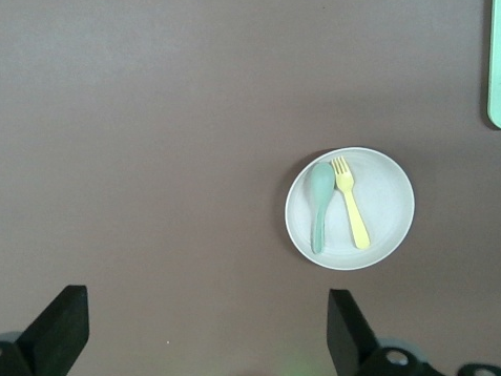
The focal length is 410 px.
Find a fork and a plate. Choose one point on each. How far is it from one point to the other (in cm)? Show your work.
Fork: at (343, 175), depth ≈ 61.7 cm
Plate: at (383, 191), depth ≈ 63.7 cm
Offset in the image plane ≈ 7.3 cm
Depth offset = 63.7 − 61.7 = 2.0 cm
Total distance = √(offset in the image plane² + depth offset²) = √(7.3² + 2.0²) = 7.6 cm
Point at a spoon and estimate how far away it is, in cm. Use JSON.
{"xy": [322, 178], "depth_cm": 61.0}
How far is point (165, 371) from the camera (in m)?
0.705
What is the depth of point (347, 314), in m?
0.129
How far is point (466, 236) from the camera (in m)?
0.657
